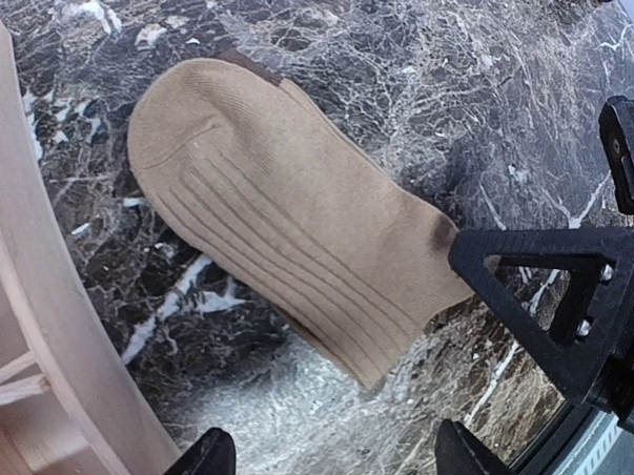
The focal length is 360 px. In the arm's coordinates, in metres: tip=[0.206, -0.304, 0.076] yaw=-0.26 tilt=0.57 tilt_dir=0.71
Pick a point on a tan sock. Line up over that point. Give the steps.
Tan sock: pixel (239, 160)
Going straight down, the gripper lands at: (281, 377)
Error right in the image ≈ -0.018 m
Error up in the image ≈ 0.091 m
Image right, in the arm's axes = (cos(yaw), sin(yaw)) = (cos(-0.26), sin(-0.26)) = (0.966, -0.257)
Image up, in the arm's axes = (-sin(yaw), cos(yaw)) = (0.257, 0.966)
Move = error right × image right + error up × image up = -0.018 × (0.966, -0.257) + 0.091 × (0.257, 0.966) = (0.006, 0.093) m
Goal = tip + move = (0.206, -0.304) + (0.006, 0.093) = (0.212, -0.211) m
Distance to move = √(0.006² + 0.093²) = 0.093 m
Lined up already (within 0.02 m)? 0.093 ≥ 0.02, so no
